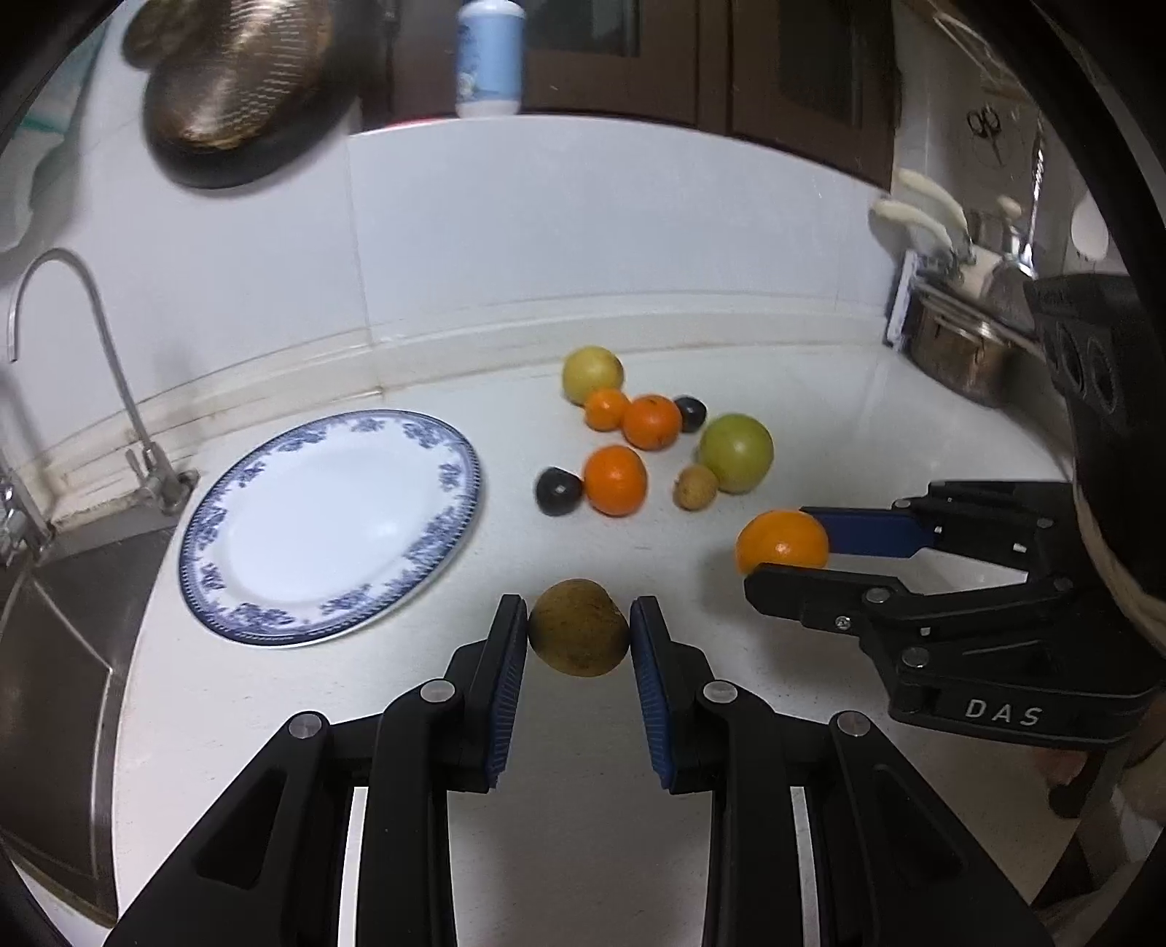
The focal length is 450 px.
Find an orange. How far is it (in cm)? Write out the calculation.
Position in the image: (613, 471)
Opposite edges: (615, 445), (615, 516)
Size in the image = 516 - 445 = 71 px
Real size: about 3.9 cm
Distance = focal length * real size / size in the image = 450 * 3.9 / 71 = 24.7 cm
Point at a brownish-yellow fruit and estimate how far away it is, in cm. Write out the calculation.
Position in the image: (576, 629)
Opposite edges: (546, 589), (607, 671)
Size in the image = sqrt((607 - 546)^2 + (671 - 589)^2) = 102 px
Real size: about 2.8 cm
Distance = focal length * real size / size in the image = 450 * 2.8 / 102 = 12.4 cm
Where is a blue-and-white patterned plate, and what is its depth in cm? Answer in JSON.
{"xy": [346, 511], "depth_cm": 25.5}
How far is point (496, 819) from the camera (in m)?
0.13
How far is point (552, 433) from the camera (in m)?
0.33
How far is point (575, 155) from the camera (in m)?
0.32
